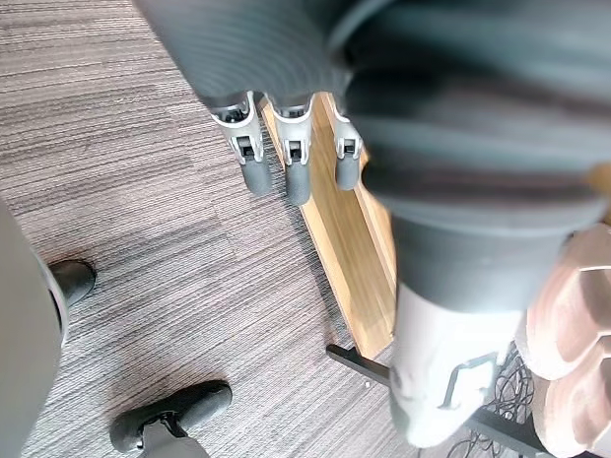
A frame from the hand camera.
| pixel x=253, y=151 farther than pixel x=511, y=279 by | 94 mm |
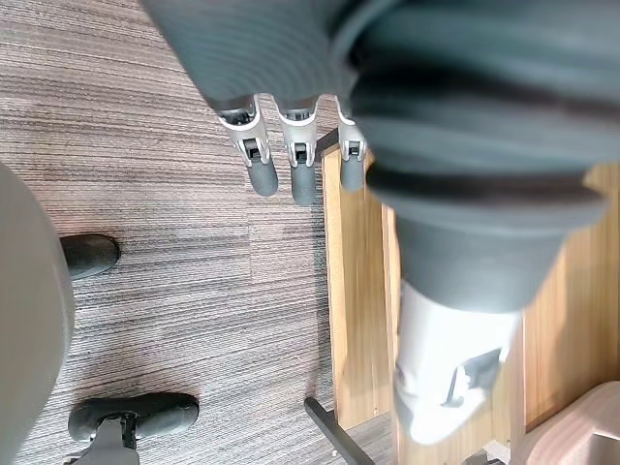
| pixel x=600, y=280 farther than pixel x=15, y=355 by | 146 mm |
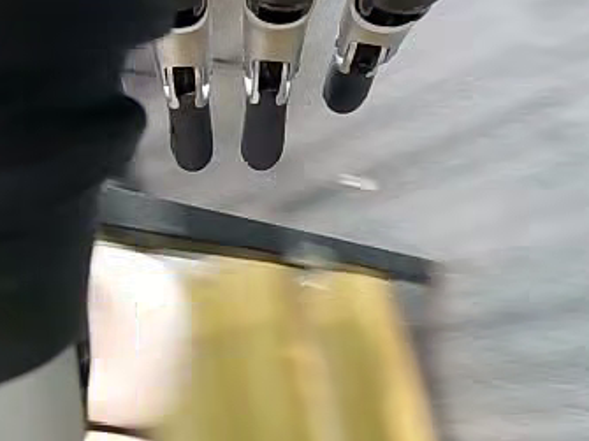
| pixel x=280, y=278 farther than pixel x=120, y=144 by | 384 mm |
